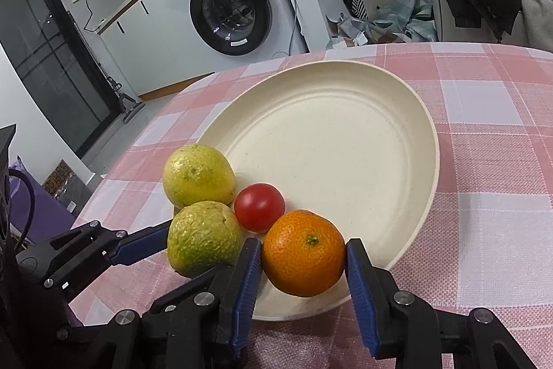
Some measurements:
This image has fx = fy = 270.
Prompt: Tell me if the orange at <303, 247> is wider than 0.089 meters. (Y/N)
Response: N

Prompt: From the plate at <343, 137>, how far is the orange at <303, 247>? Reply in plain English.
Response: Looks like 0.122 meters.

Prompt: how far away is the plate from the camera in this shot
Reply in plain English.
Response: It's roughly 0.211 meters from the lens.

